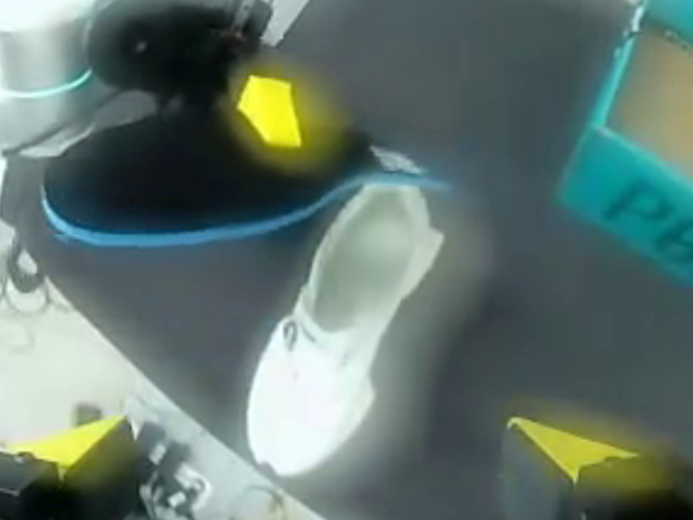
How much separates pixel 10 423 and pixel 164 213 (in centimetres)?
165.5

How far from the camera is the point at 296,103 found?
258 millimetres

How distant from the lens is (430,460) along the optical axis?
46.7 centimetres

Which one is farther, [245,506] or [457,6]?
[245,506]

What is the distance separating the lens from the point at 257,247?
539mm

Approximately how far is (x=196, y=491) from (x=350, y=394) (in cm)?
86.3

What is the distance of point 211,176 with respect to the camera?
0.663 feet

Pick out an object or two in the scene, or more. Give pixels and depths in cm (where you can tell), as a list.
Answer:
- insole [193, 174]: 19.8 cm
- shoe [342, 323]

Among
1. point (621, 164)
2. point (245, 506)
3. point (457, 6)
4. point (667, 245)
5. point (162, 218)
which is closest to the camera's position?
point (162, 218)

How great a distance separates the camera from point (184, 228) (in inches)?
6.68

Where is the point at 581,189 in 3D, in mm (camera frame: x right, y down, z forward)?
(223, -65, 450)

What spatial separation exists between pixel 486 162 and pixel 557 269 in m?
0.134

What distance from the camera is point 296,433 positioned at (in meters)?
0.431

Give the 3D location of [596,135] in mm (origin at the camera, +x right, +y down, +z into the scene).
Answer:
(198, -96, 365)

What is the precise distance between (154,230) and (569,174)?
15.62 inches

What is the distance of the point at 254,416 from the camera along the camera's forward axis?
0.459 m

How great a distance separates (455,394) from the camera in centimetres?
47.8

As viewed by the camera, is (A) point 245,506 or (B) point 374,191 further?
(A) point 245,506
